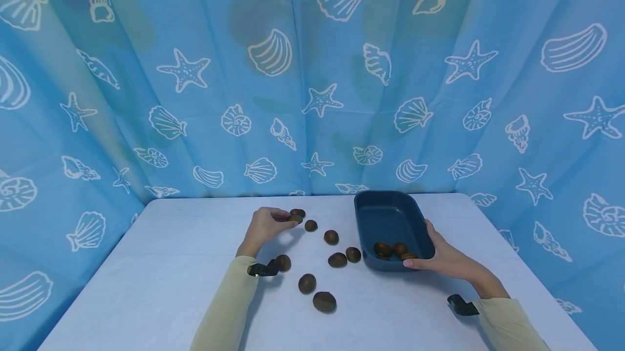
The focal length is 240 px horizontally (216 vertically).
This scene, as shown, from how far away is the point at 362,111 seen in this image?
0.584 meters

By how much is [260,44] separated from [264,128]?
0.210 m

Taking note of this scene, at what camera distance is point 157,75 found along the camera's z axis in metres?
0.507

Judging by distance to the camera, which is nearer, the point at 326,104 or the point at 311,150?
the point at 326,104

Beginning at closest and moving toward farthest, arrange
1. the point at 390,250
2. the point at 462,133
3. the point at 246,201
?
the point at 390,250, the point at 462,133, the point at 246,201

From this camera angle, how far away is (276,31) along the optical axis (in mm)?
464

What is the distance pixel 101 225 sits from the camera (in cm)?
58.2

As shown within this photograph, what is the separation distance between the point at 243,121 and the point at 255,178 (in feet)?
0.647

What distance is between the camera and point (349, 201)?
2.479 ft

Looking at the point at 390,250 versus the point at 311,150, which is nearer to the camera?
the point at 390,250

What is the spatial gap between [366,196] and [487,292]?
33.9cm

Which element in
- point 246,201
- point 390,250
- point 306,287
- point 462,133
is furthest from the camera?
point 246,201

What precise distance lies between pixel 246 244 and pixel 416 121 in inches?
20.57

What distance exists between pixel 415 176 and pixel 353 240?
0.947 feet

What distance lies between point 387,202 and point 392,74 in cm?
36.3

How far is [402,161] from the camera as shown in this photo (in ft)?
2.271

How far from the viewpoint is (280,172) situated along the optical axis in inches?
28.42

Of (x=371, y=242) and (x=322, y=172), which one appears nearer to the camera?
(x=371, y=242)

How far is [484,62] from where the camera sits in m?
0.523

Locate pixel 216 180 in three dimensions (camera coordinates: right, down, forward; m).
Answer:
(-0.269, 0.013, 0.719)

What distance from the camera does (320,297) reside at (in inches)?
19.19

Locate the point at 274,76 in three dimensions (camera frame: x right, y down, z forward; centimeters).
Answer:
(-7.2, -24.2, 53.1)

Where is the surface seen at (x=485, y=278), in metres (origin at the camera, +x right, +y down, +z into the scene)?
(0.315, 0.202, 0.428)
